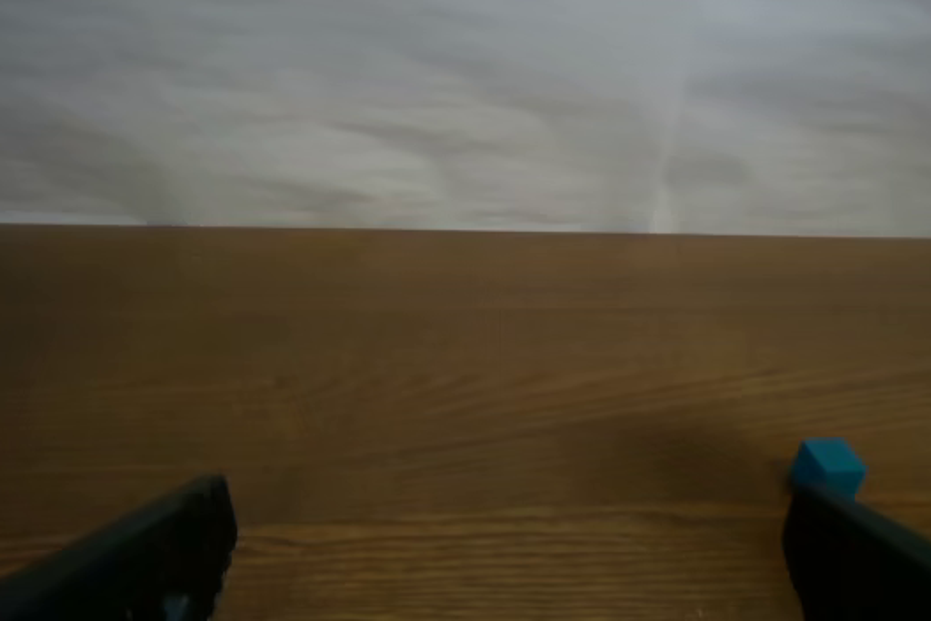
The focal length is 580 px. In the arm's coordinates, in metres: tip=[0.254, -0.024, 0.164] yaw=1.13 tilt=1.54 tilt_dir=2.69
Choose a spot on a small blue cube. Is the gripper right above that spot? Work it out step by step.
Small blue cube: at (829, 466)
Going straight down, the gripper lands: below the picture
Error right in the picture ≈ 0.183 m
Error up in the picture ≈ 0.180 m
Picture right, in the arm's axes = (cos(yaw), sin(yaw)) = (cos(1.13), sin(1.13)) = (0.427, 0.904)
Picture up, in the arm's axes = (-sin(yaw), cos(yaw)) = (-0.904, 0.427)
Move = error right * picture right + error up * picture up = 0.183 * (0.427, 0.904) + 0.180 * (-0.904, 0.427) = (-0.085, 0.242) m
New position = tip + move = (0.254, -0.024) + (-0.085, 0.242) = (0.169, 0.218) m
Length of the move = sqrt((-0.085)^2 + 0.242^2) = 0.256 m
Lined up (within 0.02 m)? 0.256 >= 0.02, so no
